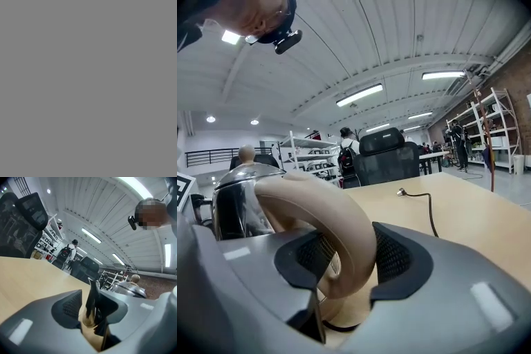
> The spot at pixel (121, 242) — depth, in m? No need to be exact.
1.7 m
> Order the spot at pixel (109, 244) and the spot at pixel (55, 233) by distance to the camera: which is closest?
the spot at pixel (55, 233)
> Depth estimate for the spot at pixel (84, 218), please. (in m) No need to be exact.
1.5 m
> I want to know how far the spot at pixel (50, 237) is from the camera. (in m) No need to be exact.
1.8 m
